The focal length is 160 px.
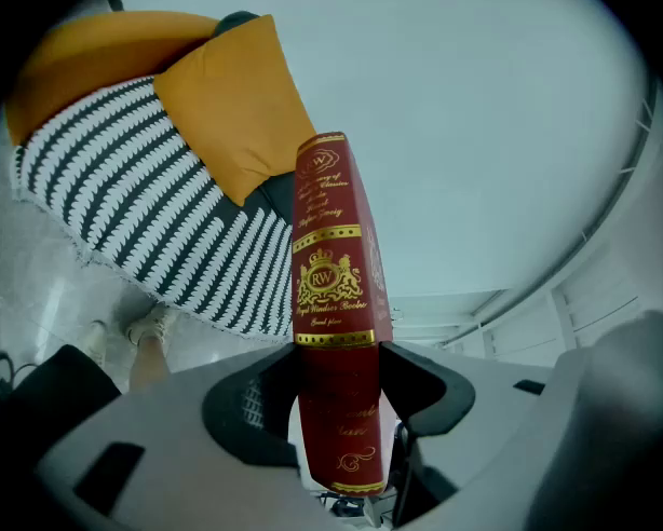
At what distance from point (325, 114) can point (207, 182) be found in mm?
429

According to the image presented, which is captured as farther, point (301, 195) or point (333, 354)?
point (301, 195)

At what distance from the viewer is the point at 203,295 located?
1.262 feet

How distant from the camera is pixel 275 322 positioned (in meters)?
0.656

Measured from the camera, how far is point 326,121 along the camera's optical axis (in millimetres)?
447

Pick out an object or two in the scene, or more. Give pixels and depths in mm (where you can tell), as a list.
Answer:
- cushion (233, 104)
- book (333, 261): 89 mm

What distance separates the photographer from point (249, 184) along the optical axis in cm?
42.5

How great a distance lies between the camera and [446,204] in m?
0.651

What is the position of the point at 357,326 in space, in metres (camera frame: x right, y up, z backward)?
(0.013, -0.031, -0.079)

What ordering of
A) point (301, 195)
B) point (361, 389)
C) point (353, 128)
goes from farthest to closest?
point (353, 128)
point (301, 195)
point (361, 389)

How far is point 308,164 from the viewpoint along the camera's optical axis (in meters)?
0.106

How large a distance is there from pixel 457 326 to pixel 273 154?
424.4 cm

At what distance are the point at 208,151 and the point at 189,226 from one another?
0.664 feet

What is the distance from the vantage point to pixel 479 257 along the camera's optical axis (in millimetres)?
916

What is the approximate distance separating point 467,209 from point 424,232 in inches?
10.05

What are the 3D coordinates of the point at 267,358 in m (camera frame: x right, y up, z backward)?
(-0.030, -0.043, -0.066)

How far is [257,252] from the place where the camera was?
59.2cm
